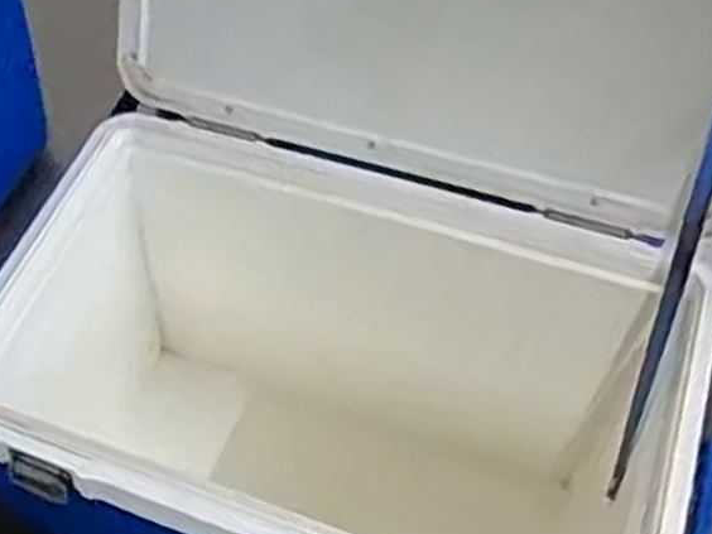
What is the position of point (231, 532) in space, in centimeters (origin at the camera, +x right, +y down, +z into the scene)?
(-7.8, 16.8, 63.0)

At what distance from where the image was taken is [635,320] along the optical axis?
80.2cm

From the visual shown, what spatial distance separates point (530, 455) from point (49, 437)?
490 millimetres

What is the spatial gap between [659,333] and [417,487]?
36.5 centimetres

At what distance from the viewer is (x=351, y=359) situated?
0.956 metres

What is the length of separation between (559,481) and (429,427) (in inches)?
5.03

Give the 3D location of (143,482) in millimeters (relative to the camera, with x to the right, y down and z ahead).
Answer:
(-137, 140, 637)

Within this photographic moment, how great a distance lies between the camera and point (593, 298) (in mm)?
801

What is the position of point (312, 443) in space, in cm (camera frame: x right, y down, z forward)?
(-4.6, 18.4, 105.5)

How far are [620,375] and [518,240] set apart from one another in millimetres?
158

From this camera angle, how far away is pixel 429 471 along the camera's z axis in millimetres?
1032

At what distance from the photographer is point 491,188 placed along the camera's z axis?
79.9 centimetres

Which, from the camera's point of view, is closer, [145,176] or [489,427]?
[145,176]

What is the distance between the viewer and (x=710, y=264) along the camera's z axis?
754 millimetres

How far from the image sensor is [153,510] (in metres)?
0.641

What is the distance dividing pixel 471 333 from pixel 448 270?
0.258ft

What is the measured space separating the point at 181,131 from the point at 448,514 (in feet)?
1.593

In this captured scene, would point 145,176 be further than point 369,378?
No

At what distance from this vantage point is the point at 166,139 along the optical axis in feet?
2.731

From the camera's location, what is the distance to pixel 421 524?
105.9 cm
